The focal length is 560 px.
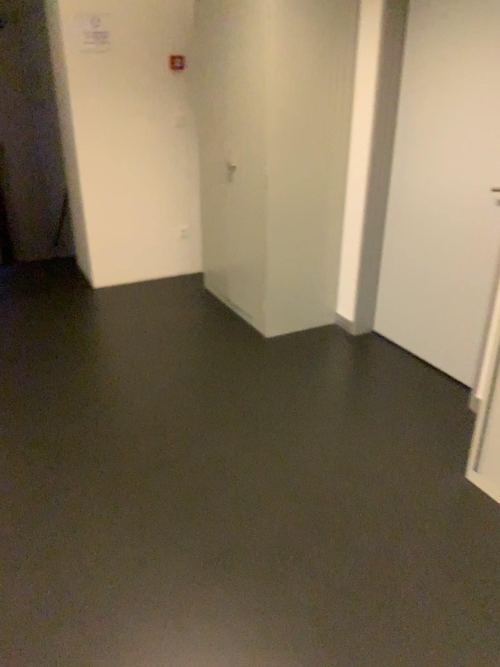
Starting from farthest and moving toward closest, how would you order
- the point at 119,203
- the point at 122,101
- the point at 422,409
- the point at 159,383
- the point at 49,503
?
the point at 119,203, the point at 122,101, the point at 159,383, the point at 422,409, the point at 49,503

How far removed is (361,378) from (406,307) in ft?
1.81

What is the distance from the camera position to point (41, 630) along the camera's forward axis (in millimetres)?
1602

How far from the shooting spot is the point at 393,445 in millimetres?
2416

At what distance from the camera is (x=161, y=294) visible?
4047 millimetres

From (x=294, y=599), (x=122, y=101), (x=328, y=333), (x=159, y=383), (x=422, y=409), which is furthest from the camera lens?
(x=122, y=101)

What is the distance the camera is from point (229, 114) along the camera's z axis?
339 cm

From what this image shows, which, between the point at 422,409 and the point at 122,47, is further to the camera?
the point at 122,47

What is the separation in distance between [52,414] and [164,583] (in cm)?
115

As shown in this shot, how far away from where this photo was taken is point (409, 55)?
9.23ft

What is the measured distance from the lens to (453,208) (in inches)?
108

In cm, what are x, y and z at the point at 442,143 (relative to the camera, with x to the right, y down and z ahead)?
(94, -89, 273)

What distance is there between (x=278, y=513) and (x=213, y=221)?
8.01ft

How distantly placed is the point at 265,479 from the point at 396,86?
2.09 m

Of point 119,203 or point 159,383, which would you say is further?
point 119,203

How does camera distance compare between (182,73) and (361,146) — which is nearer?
(361,146)

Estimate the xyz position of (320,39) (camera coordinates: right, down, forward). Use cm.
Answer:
(36, -144, 282)

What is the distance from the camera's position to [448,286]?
9.42 ft

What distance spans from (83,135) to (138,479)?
8.19ft

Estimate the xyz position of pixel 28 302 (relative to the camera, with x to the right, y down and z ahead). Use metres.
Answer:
(-1.51, -0.16, 3.85)

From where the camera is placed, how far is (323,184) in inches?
124

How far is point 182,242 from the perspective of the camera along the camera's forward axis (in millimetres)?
4355

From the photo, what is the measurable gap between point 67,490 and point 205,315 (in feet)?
5.81
